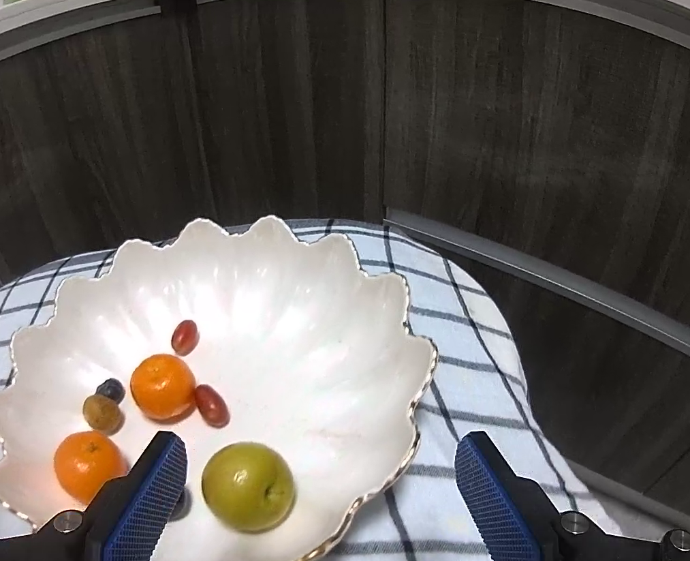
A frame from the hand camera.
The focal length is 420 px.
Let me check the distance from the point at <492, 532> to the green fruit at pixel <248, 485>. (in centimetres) 13.6 cm
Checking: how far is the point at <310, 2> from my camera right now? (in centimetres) 47.3 cm
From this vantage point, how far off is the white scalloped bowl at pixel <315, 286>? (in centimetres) 31.8 cm
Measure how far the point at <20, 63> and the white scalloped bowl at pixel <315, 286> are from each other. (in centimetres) 53.4 cm
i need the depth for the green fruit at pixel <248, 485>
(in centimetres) 18.2 cm
